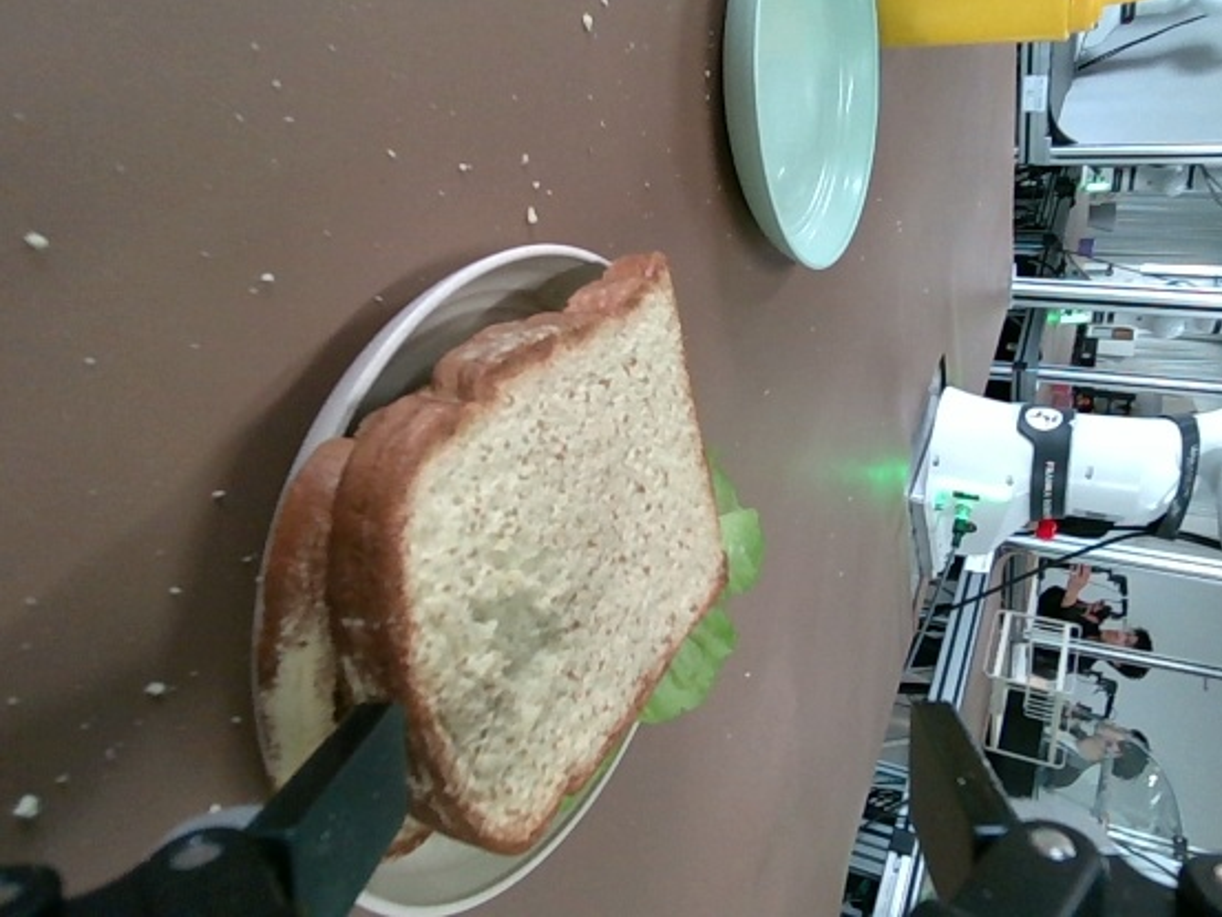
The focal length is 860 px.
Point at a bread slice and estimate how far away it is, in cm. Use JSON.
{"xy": [527, 557], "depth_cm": 19.5}
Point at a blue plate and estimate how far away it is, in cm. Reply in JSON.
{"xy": [803, 27], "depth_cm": 47.2}
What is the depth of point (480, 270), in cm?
23.5
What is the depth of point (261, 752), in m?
0.193
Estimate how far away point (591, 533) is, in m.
0.217
